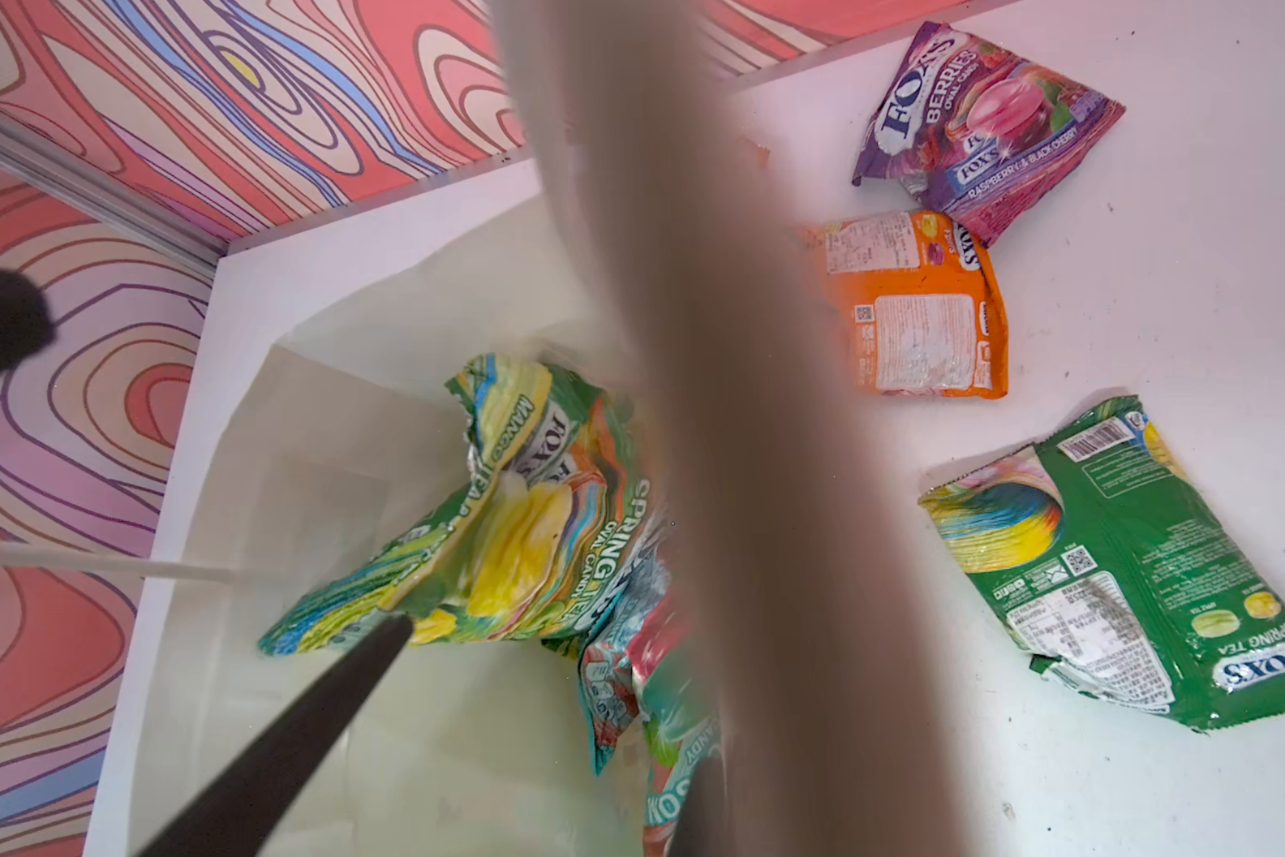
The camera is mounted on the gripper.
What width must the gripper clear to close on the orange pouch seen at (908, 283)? about 4.1 inches
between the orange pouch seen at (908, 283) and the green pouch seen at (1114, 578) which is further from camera the orange pouch
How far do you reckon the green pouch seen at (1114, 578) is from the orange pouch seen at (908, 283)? about 7.8 inches
